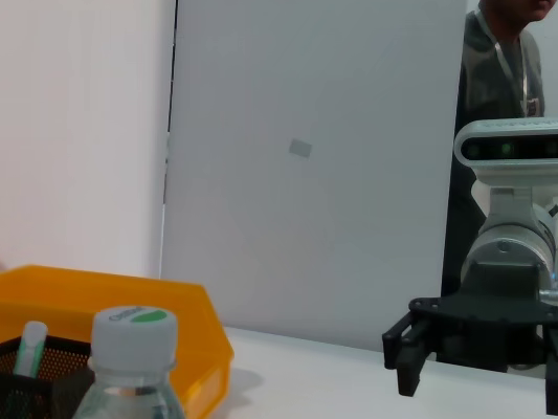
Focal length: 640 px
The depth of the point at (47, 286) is 0.620 meters.
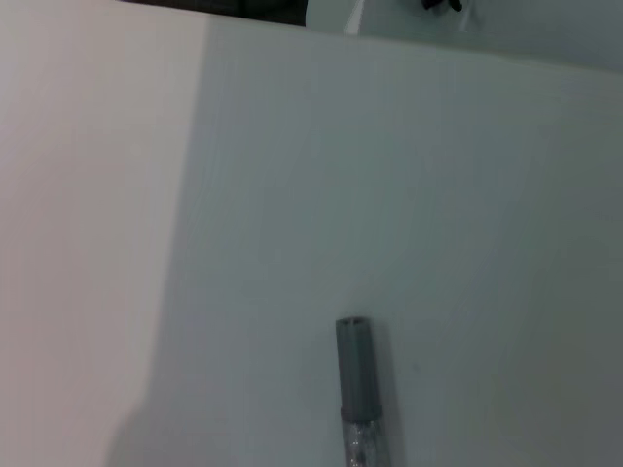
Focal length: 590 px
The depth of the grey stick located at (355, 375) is 0.199 meters.
